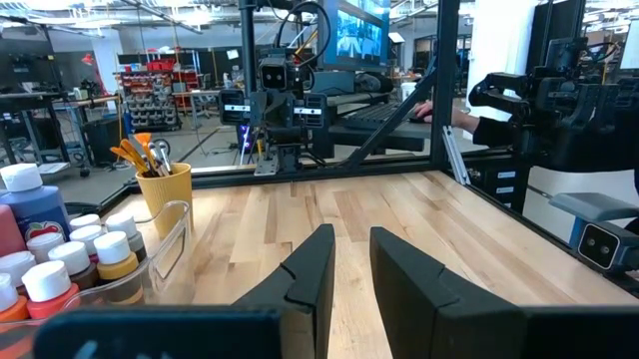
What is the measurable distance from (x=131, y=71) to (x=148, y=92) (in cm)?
26.5

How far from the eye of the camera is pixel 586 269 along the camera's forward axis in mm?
320

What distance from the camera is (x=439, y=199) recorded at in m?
0.458

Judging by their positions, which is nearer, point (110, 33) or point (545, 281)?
point (545, 281)

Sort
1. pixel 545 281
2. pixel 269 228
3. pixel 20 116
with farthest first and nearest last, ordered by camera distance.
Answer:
pixel 20 116 > pixel 269 228 > pixel 545 281

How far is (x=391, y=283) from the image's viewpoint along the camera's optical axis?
81 mm

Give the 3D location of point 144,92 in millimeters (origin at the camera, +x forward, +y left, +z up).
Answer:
(3432, 1905, 966)

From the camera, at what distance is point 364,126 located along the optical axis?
2.458ft

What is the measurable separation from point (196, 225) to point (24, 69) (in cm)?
400.6

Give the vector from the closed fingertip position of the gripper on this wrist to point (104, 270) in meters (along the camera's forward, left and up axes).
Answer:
(0.175, 0.204, -0.059)

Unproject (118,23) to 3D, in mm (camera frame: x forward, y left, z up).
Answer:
(3324, 2122, 1655)

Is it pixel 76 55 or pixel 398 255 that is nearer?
pixel 398 255

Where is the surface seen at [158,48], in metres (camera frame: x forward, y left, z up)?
(3.412, 1.747, 1.429)

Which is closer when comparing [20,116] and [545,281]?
[545,281]

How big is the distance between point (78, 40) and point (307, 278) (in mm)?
4393

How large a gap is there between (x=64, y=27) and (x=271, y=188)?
13.350 ft

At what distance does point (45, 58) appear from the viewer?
128.69 inches

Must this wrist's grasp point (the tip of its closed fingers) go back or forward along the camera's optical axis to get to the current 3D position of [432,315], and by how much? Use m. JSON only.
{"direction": "back", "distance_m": 0.051}

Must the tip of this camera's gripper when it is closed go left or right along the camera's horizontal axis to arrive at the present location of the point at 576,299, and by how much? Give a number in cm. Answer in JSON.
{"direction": "right", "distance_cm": 21.7}

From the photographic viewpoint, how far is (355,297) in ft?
0.988

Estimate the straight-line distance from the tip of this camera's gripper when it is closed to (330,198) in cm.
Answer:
36.4

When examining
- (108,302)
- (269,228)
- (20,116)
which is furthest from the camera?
(20,116)

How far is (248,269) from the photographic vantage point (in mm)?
342

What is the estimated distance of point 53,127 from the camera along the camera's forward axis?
121.03 inches

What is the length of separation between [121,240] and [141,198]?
0.773 ft

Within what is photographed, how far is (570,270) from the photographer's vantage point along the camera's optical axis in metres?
0.319

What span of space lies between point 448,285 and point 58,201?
34.4 cm
